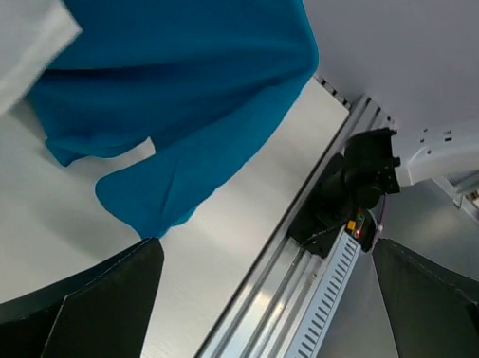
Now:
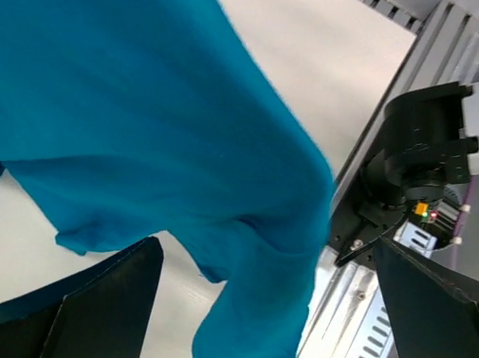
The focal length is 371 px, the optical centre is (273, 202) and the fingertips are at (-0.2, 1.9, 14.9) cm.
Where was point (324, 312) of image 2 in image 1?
[288, 285]
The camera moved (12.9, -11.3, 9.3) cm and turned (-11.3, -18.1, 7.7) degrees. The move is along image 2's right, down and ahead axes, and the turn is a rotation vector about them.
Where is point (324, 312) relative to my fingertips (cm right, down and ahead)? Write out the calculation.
Match in image 1: (288, 285)
Lens distortion: small
Without the rotation = (288, 285) rotated by (11.3, 18.1, -7.7) degrees = (416, 202)
Disparity in y = 202 - 312 = -110 px
Pixels from centre = 202 - 202 = 0 px
Depth = (focal length * move down - pixels from centre * move ahead) / disparity = (371 * (-11.3) - 0 * 9.3) / (-110) = (-4192.3 - 0) / (-110) = -4192.3 / (-110) = 38.1 cm
Right of the camera = (x - centre x) * depth / focal length = (324 - 273) * 38.1 / 371 = 5.2 cm
Down from the camera = (y - centre y) * depth / focal length = (312 - 202) * 38.1 / 371 = 11.3 cm
Offset = (right, down, depth) - fingertips = (5.2, 11.3, 38.1) - (-0.2, 1.9, 14.9) = (5.4, 9.4, 23.2) cm
Between the fingers? no
